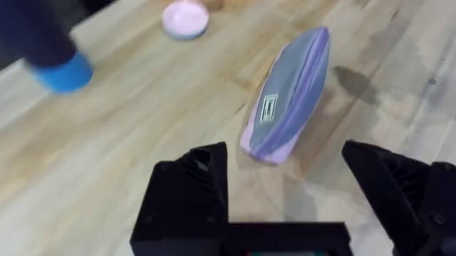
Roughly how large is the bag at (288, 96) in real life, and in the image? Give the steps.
Real size ≈ 20.8 cm
Endpoints: (259, 160), (321, 27)
Size in the image = √((321 − 259)² + (160 − 27)²) = 147 px
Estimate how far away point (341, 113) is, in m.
0.42
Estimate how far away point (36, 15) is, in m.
0.29
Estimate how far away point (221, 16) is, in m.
0.49
